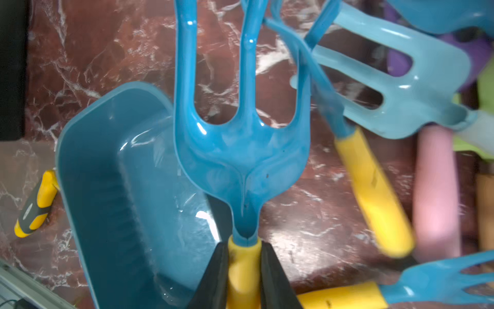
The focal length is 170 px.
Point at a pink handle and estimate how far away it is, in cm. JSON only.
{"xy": [436, 214], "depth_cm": 12.8}
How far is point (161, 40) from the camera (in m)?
0.212
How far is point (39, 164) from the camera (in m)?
0.301
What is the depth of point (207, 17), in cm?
19.3
